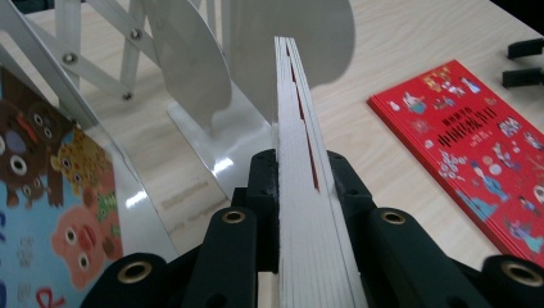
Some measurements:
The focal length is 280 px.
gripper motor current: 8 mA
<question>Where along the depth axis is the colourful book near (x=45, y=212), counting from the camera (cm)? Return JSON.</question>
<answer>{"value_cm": 15.3}</answer>
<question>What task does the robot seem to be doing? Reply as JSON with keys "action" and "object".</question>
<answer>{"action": "gripping", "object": "book"}</answer>
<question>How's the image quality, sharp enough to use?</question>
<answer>Usable, but a bit soft and grainy.</answer>
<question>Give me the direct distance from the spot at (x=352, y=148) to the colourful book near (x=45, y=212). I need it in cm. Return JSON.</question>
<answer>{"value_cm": 26.9}</answer>
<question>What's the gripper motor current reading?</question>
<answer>8 mA</answer>
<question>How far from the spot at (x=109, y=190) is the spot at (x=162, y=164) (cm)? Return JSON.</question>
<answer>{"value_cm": 5.1}</answer>
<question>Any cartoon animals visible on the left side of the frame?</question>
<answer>Yes, several cartoon animals.</answer>
